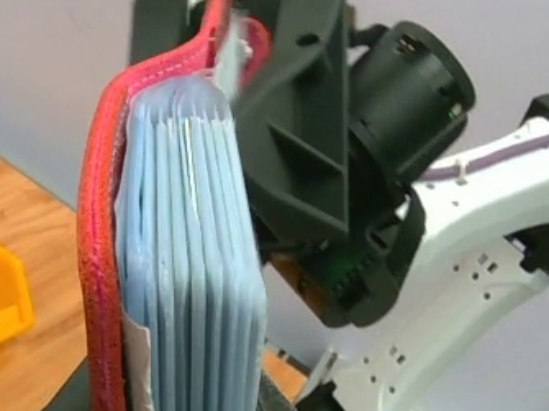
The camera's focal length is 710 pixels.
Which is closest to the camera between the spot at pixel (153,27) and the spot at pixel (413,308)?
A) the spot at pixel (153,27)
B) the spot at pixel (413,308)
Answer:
A
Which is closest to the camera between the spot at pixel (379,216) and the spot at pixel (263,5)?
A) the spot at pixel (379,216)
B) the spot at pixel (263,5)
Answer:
B
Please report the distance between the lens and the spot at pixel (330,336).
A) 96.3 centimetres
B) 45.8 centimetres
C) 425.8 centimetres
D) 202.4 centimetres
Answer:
A
